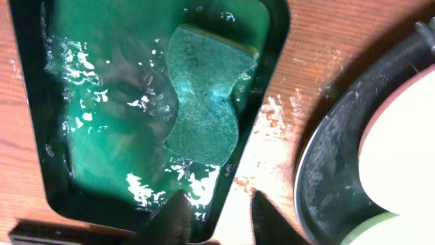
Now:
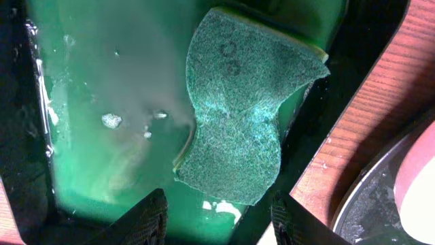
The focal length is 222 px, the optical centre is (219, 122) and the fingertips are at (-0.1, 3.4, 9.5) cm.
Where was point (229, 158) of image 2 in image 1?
[198, 128]
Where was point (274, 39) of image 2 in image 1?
[219, 43]
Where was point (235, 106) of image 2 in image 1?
[197, 88]
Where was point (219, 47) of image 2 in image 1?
[184, 49]
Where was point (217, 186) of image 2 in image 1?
[193, 151]
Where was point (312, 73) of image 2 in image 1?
[247, 64]
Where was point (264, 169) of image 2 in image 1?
[226, 136]
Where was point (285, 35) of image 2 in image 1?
[227, 40]
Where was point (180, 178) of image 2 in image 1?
[167, 146]
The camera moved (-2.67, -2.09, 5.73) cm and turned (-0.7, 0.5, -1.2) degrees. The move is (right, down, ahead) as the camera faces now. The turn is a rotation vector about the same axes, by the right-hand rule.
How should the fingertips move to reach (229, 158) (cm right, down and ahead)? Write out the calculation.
Match in image 1: (198, 128)
Lens distortion: small
With the camera's turn undone = (198, 128) rotated by (0.7, -0.5, 1.2) degrees = (196, 125)
Parallax in x = 196 - 229 = -33 px
Pixels from centre = 196 - 219 = -23 px
Depth = (focal length * move right - pixels from centre * move ahead) / parallax = (222 * (-2.67) - (-23) * 5.73) / (-33) = (-592.74 - (-131.79)) / (-33) = -460.95 / (-33) = 14.0 cm
Right of the camera = (x - centre x) * depth / focal length = (229 - 219) * 14.0 / 222 = 0.6 cm
Down from the camera = (y - centre y) * depth / focal length = (158 - 122) * 14.0 / 222 = 2.3 cm
From the fingertips = (right, down, depth) - fingertips = (0.6, 2.3, 14.0) - (-0.1, 3.4, 9.5) = (0.7, -1.1, 4.5) cm
Between the fingers? no
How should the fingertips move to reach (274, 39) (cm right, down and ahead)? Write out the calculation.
Match in image 1: (219, 43)
Lens distortion: small
With the camera's turn undone = (219, 43) rotated by (0.7, -0.5, 1.2) degrees = (219, 40)
Parallax in x = 219 - 274 = -55 px
Pixels from centre = 219 - 219 = 0 px
Depth = (focal length * move right - pixels from centre * move ahead) / parallax = (222 * (-2.67) - 0 * 5.73) / (-55) = (-592.74 - 0) / (-55) = -592.74 / (-55) = 10.8 cm
Right of the camera = (x - centre x) * depth / focal length = (274 - 219) * 10.8 / 222 = 2.7 cm
Down from the camera = (y - centre y) * depth / focal length = (39 - 122) * 10.8 / 222 = -4.0 cm
From the fingertips = (right, down, depth) - fingertips = (2.7, -4.0, 10.8) - (-0.1, 3.4, 9.5) = (2.8, -7.4, 1.3) cm
Between the fingers? no
